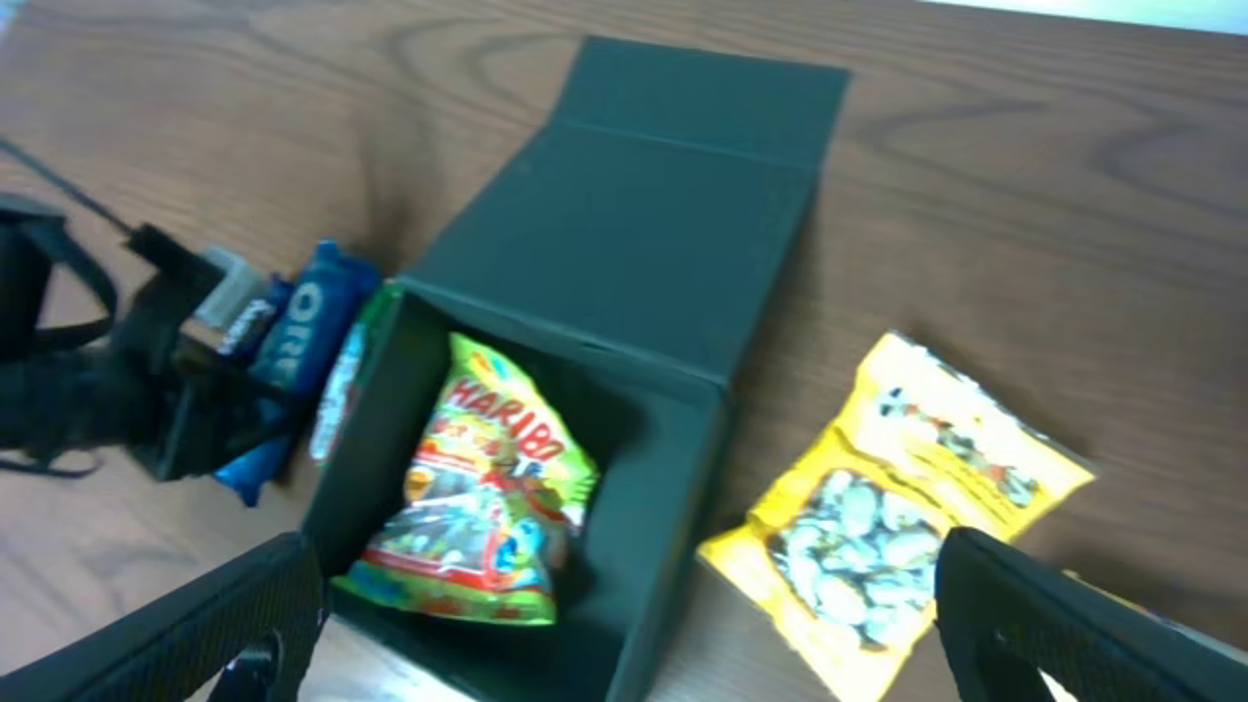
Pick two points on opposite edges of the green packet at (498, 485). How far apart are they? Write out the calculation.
Real span ≈ 13.5 cm
Opposite edges: (436, 615), (541, 397)
Span in pixels = √((541 − 436)² + (615 − 397)²) = 242 px
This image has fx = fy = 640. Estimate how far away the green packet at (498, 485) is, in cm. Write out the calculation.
Distance = focal length × real span / span in pixels = 640 × 13.5 / 242 = 35.7 cm
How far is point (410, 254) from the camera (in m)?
0.471
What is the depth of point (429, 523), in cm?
38.7
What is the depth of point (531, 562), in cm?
35.6
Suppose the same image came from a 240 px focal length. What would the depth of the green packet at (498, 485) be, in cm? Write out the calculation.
Distance = focal length × real span / span in pixels = 240 × 13.5 / 242 = 13.4 cm
